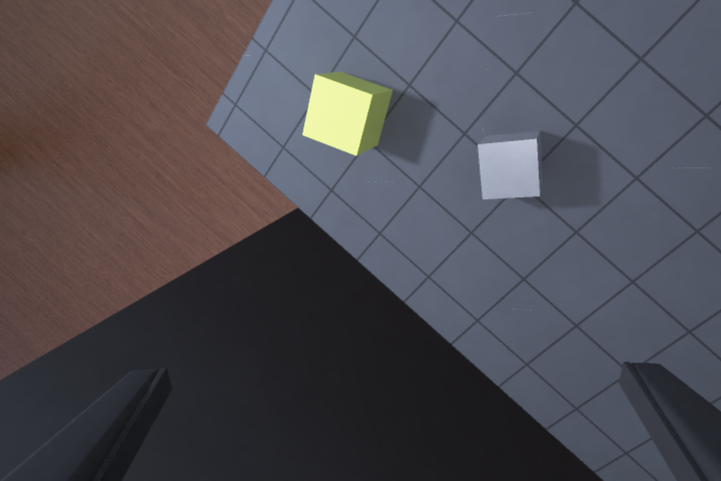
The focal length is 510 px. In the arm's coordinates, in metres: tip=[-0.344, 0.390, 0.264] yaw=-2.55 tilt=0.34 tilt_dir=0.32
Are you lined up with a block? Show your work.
Block: pixel (511, 165)
Going straight down, the gripper lands at: (517, 152)
Offset right in the picture ~ -0.004 m
Offset up in the picture ~ -0.009 m
Picture right, in the arm's axes = (cos(yaw), sin(yaw)) = (cos(-2.55), sin(-2.55)) = (-0.830, -0.558)
Picture up, in the arm's axes = (-sin(yaw), cos(yaw)) = (0.558, -0.830)
Move = offset right * picture right + offset up * picture up = -0.004 * (-0.830, -0.558) + (-0.009) * (0.558, -0.830) = (-0.002, 0.010) m
New position = tip + move = (-0.344, 0.390) + (-0.002, 0.010) = (-0.346, 0.400) m
Length of the move = sqrt((-0.002)**2 + 0.010**2) = 0.010 m
Lined up (within 0.02 m)? 0.010 < 0.02, so yes
